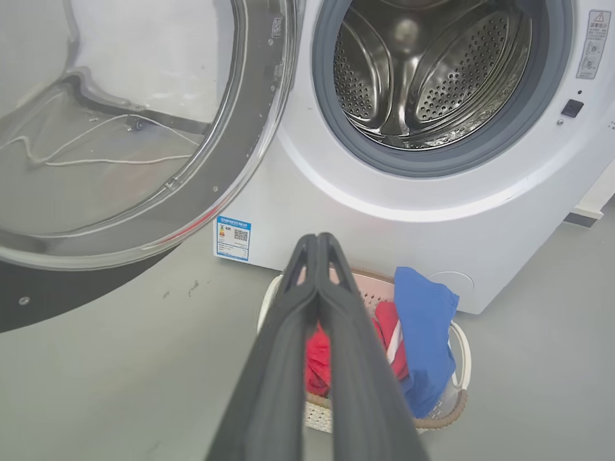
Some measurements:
Prompt: quick q: the white washing machine at pixel (436, 225) under 130 cm from the cam? Answer yes or no.
Response: Yes

Prompt: Please compute the straight-line distance between the white washing machine at pixel (436, 225) and point (448, 146).
Response: 13.7 cm

Prompt: Give the depth of point (448, 146) relative to the camera.
Response: 49.8 cm

Prompt: Point (182, 333) is how far from the camera?
Response: 58.4 cm

Prompt: How much distance separates the camera from point (546, 283)?
Response: 84.5 cm

